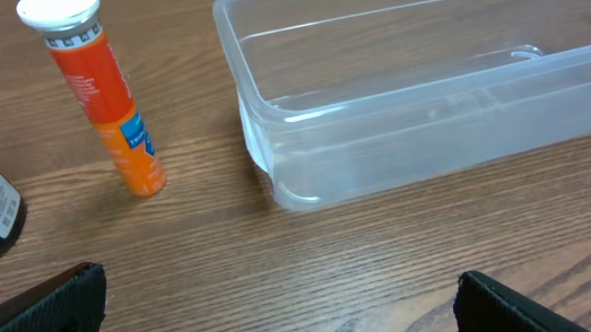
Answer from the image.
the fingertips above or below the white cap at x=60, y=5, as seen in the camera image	below
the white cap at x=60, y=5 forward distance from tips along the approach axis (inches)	4.0
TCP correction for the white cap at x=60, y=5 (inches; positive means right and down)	[-3.8, -2.4]
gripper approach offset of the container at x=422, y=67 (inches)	10.8
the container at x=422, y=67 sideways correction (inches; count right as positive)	5.3
